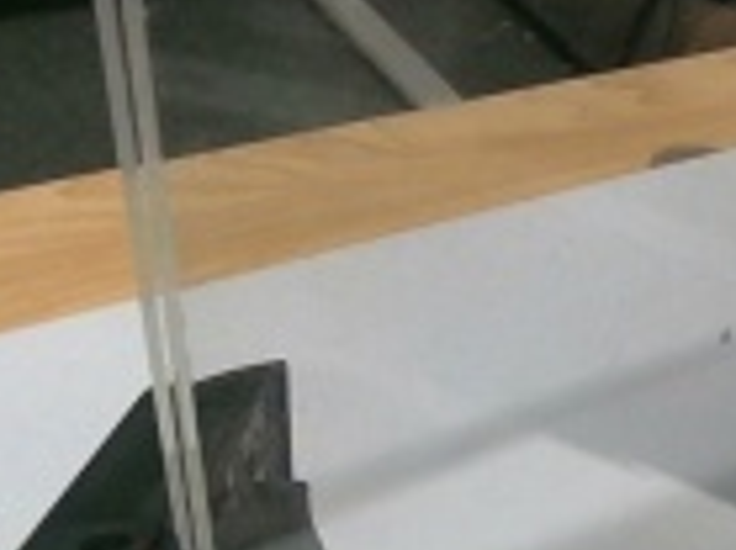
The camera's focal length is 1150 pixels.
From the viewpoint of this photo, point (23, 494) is 0.276 m away.
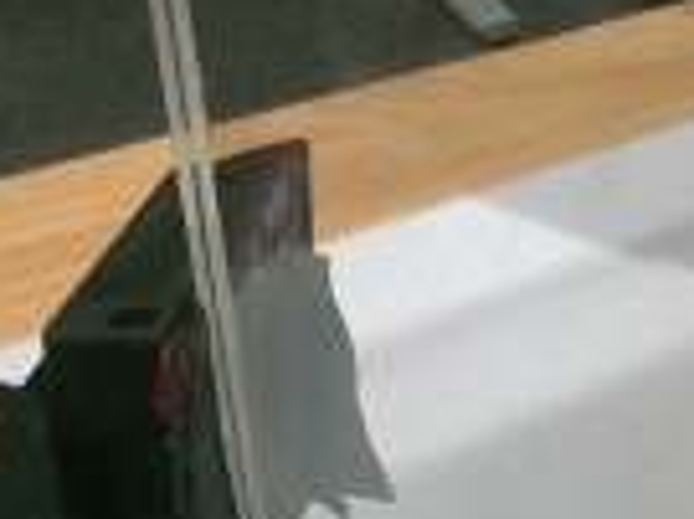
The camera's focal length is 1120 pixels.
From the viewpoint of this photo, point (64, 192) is 0.359 m away.
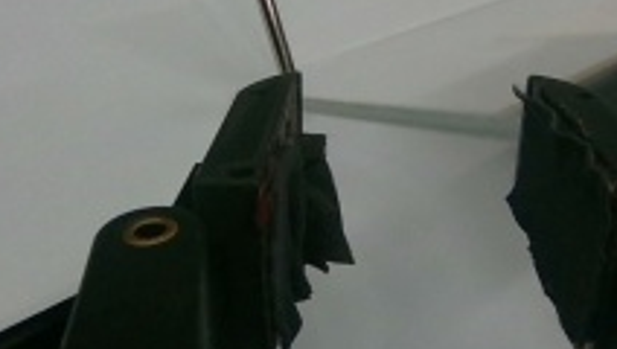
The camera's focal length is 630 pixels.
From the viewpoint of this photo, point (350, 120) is 0.225 m away.
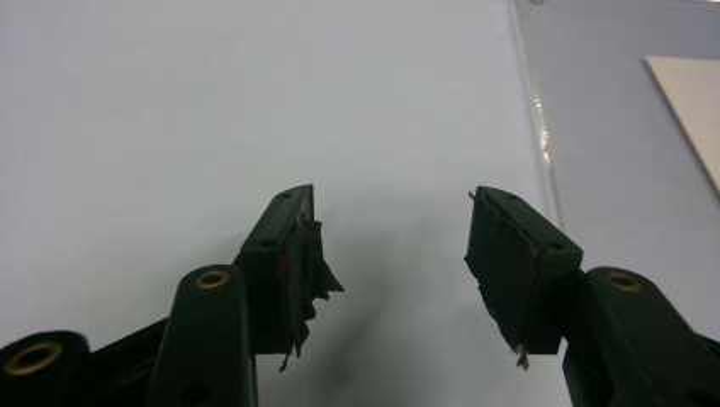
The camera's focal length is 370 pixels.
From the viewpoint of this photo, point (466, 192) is 0.152 m away.
